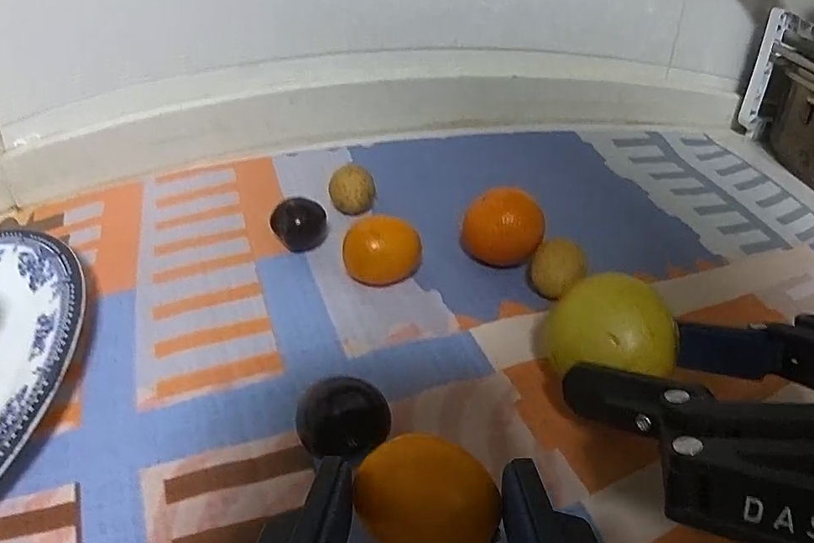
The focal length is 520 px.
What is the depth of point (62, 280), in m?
0.20
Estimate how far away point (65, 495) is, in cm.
14.5
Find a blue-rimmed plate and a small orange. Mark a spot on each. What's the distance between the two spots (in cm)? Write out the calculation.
Blue-rimmed plate: at (23, 336), depth ≈ 18.7 cm
Small orange: at (383, 250), depth ≈ 22.2 cm
Gap across the image ≈ 17.3 cm
Depth gap = 22.2 - 18.7 = 3.5 cm
Distance = √(gap across the image² + depth gap²) = √(17.3² + 3.5²) = 17.7 cm
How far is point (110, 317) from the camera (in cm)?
20.8
